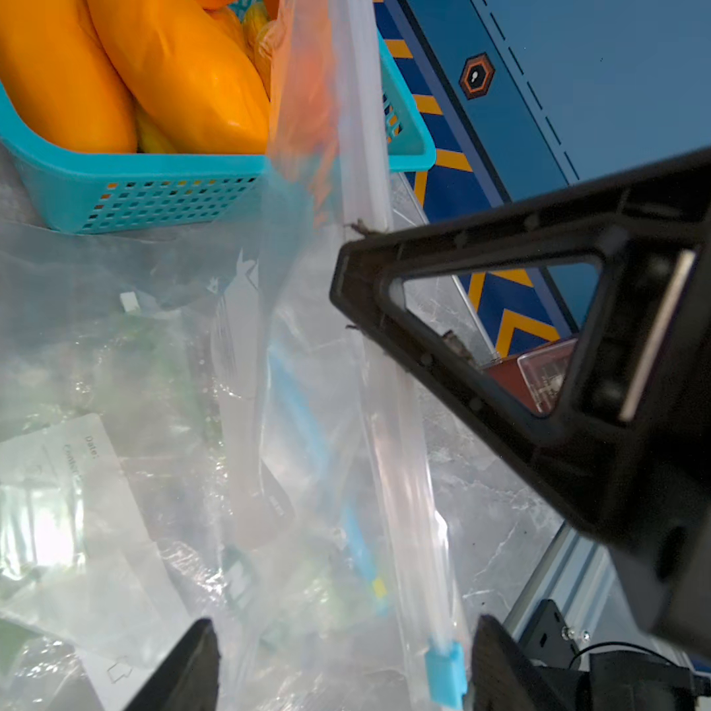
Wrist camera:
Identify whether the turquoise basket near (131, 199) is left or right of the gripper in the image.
left

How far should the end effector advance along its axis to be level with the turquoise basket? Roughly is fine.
23 cm

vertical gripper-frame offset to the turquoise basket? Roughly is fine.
up 6 cm

